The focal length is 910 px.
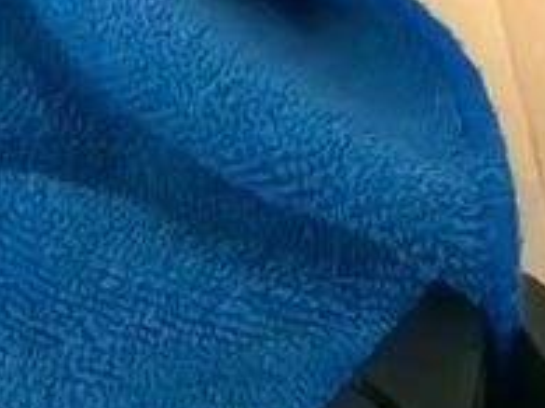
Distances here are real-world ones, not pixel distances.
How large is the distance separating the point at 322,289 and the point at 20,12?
0.225ft

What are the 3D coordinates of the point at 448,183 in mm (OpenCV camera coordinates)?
(23, -3, 116)

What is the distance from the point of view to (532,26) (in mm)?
203

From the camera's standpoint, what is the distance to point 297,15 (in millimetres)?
153

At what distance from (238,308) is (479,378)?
64 mm

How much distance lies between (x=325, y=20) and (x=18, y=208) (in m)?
0.056

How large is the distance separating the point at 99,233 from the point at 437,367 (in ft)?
0.246

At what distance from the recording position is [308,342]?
133mm

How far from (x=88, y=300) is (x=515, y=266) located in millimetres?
66

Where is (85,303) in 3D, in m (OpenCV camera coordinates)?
(-0.026, 0.014, 0.138)

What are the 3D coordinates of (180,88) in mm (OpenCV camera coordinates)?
(-13, -17, 134)

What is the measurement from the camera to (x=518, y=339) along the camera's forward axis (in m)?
0.085

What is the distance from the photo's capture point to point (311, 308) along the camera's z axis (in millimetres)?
132

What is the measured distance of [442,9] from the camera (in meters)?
0.196

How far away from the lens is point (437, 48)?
0.436ft

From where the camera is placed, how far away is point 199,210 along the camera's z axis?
0.143 metres

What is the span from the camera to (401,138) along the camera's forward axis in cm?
12.5
